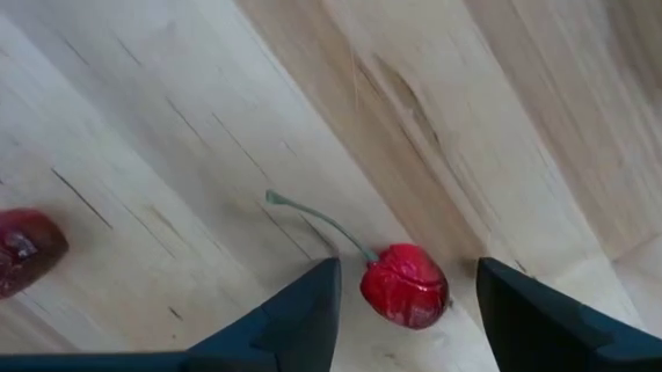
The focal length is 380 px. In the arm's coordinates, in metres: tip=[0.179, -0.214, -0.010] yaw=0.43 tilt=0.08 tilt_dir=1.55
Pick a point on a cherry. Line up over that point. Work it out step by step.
Cherry: at (404, 285)
Spot straight below the gripper: (413, 274)
Offset right in the image ≈ -0.005 m
Offset up in the image ≈ 0.002 m
Image right, in the arm's axes = (cos(yaw), sin(yaw)) = (cos(0.43), sin(0.43)) = (0.909, 0.417)
Image up, in the arm's axes = (-sin(yaw), cos(yaw)) = (-0.417, 0.909)
Move = offset right × image right + offset up × image up = -0.005 × (0.909, 0.417) + 0.002 × (-0.417, 0.909) = (-0.005, 0.000) m
Goal = tip + move = (0.179, -0.214) + (-0.005, 0.000) = (0.174, -0.214) m
Length of the move = √((-0.005)² + 0.000²) = 0.005 m
Lined up already (within 0.02 m)? 0.005 < 0.02, so yes
